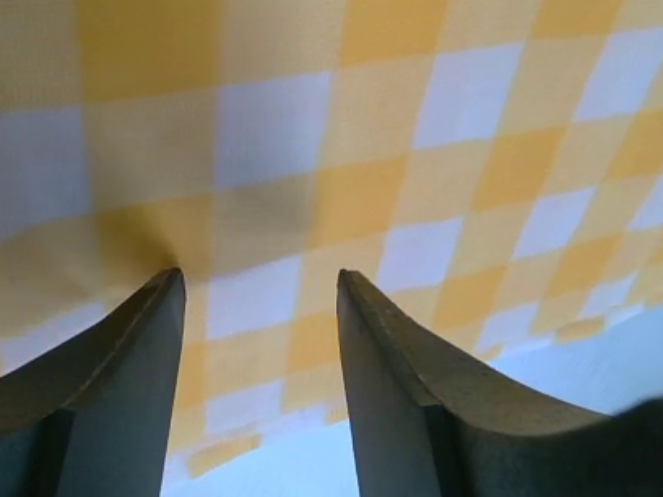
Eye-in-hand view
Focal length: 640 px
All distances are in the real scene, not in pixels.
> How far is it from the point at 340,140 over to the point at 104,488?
8.7 cm
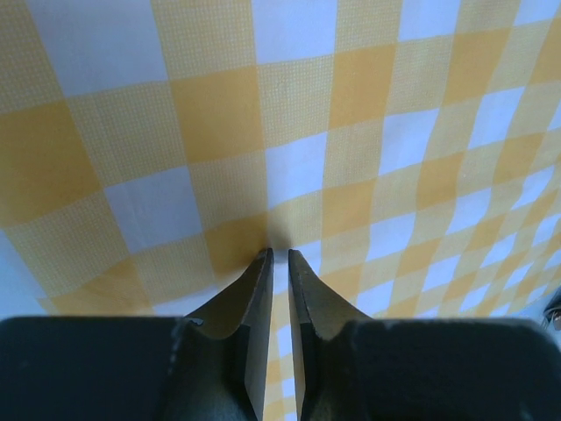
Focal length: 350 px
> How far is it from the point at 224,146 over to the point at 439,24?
8.1 cm
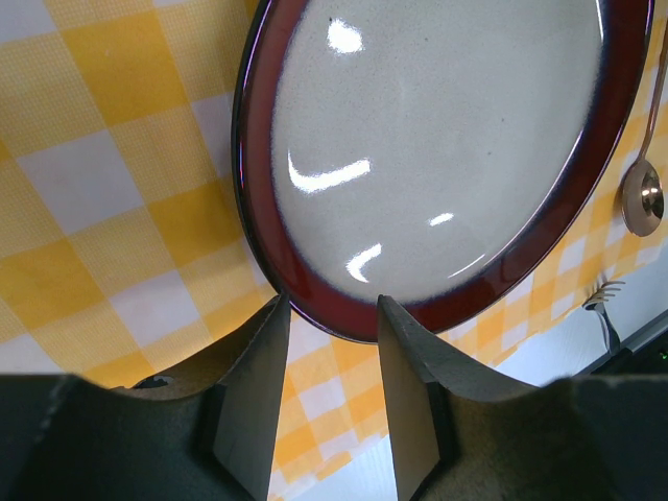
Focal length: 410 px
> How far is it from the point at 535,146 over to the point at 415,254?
8.1 cm
